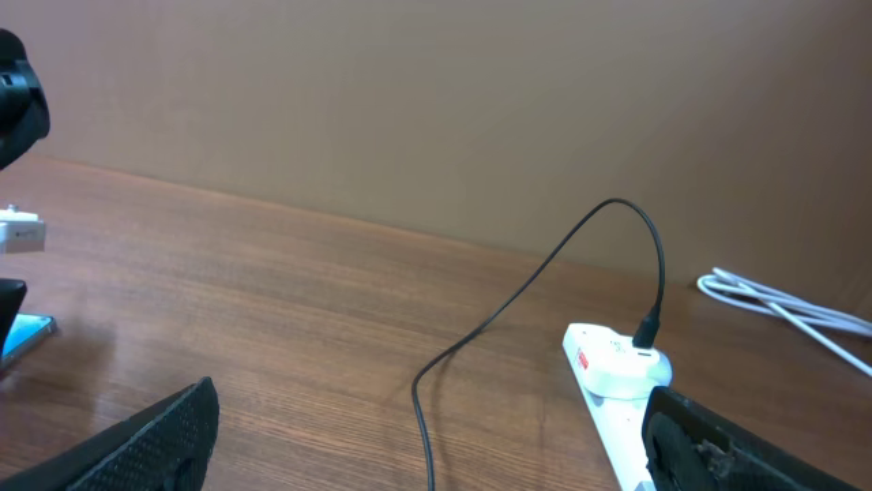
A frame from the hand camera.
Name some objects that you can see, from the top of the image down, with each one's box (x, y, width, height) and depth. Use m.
1. white cable: [698, 267, 174, 109], 0.583 m
2. white plastic device: [563, 323, 109, 168], 0.333 m

